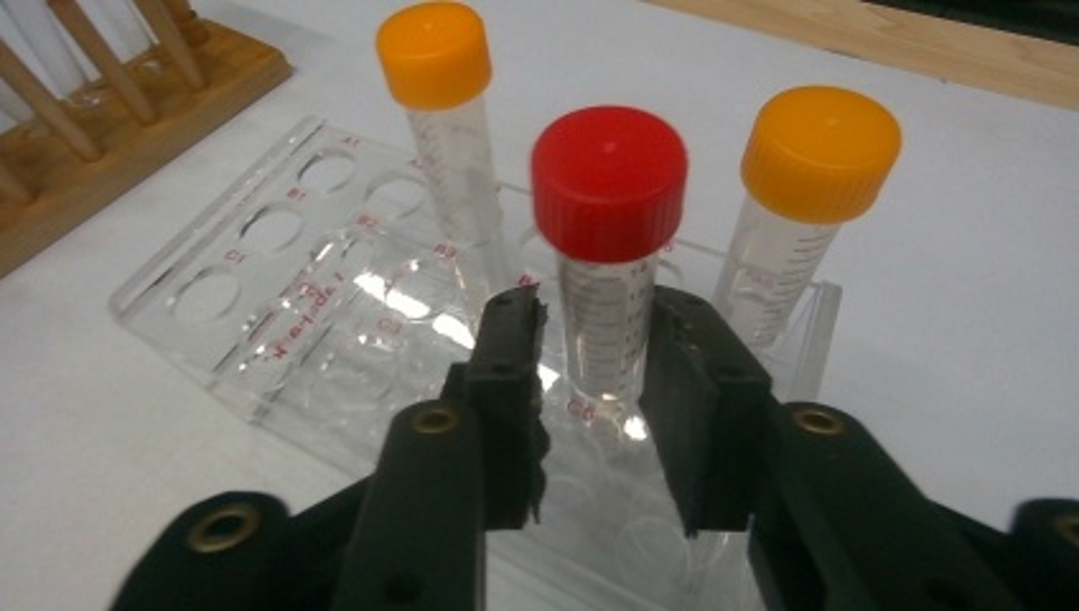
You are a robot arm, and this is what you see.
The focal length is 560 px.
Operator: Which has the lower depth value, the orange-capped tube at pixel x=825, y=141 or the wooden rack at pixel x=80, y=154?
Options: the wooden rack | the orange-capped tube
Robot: the orange-capped tube
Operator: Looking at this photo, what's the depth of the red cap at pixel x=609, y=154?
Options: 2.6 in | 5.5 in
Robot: 2.6 in
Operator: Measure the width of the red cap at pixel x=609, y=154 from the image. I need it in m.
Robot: 0.018 m.
